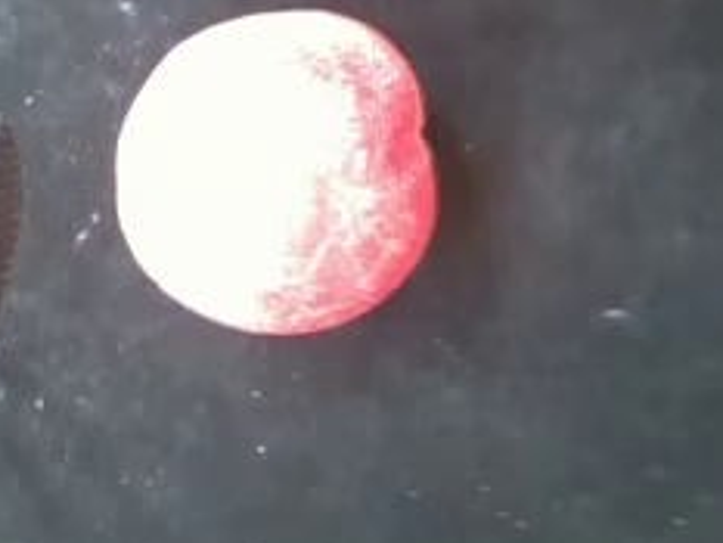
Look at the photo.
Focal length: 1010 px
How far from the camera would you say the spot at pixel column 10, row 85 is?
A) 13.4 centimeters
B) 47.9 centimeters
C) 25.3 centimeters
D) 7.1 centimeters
C) 25.3 centimeters
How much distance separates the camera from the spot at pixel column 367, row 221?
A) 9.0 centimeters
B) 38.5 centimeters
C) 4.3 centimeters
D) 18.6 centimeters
D) 18.6 centimeters
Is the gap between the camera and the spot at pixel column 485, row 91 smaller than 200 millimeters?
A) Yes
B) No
B) No
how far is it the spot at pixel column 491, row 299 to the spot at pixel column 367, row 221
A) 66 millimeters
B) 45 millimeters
A) 66 millimeters
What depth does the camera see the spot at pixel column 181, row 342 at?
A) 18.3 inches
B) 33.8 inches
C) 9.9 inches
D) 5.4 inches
C) 9.9 inches
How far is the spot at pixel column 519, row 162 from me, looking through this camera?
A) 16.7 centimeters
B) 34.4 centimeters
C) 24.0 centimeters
C) 24.0 centimeters
